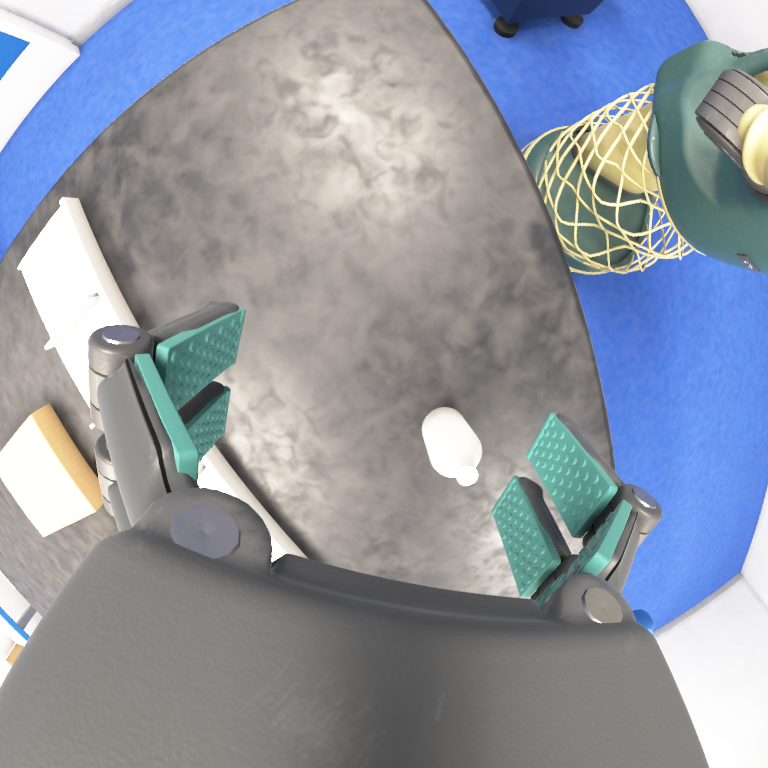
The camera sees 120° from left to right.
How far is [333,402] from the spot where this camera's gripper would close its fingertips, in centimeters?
36.4

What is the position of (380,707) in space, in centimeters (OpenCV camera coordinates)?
(0.0, 2.7, 2.2)

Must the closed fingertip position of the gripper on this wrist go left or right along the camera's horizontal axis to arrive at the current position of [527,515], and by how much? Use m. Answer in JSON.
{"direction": "right", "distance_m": 0.051}

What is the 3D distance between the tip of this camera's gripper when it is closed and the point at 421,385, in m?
0.352

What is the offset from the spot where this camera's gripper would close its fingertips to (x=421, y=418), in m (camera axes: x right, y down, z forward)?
(0.051, 0.033, 0.365)

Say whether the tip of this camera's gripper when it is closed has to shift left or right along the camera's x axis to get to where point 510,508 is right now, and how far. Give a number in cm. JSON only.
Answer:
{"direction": "right", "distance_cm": 4.9}

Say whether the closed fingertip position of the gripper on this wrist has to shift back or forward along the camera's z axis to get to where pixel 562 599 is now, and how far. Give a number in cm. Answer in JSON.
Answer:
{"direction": "back", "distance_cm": 8.6}

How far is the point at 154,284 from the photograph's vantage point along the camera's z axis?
42.5 centimetres

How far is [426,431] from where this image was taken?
45.3 centimetres

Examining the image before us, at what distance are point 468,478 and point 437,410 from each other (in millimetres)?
150

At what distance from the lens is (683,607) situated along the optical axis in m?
2.289

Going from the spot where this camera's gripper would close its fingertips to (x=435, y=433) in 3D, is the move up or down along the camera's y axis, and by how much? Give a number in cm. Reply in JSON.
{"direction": "down", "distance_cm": 4.2}

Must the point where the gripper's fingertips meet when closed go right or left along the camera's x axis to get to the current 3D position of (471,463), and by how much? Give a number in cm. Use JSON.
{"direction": "right", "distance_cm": 8.7}

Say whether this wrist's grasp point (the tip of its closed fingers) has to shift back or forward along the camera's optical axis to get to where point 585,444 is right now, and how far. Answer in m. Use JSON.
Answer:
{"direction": "back", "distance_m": 0.025}

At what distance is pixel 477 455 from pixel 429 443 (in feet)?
0.196

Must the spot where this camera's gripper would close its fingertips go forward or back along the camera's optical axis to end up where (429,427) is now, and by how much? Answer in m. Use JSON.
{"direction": "forward", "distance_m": 0.319}

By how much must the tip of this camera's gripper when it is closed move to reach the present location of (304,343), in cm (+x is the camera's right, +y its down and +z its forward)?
(-10.1, -6.6, 32.9)

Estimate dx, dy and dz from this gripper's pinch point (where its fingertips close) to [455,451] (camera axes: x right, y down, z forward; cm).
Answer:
(7.4, 5.6, 24.2)

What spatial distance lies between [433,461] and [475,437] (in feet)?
0.177

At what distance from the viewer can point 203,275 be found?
42.4cm
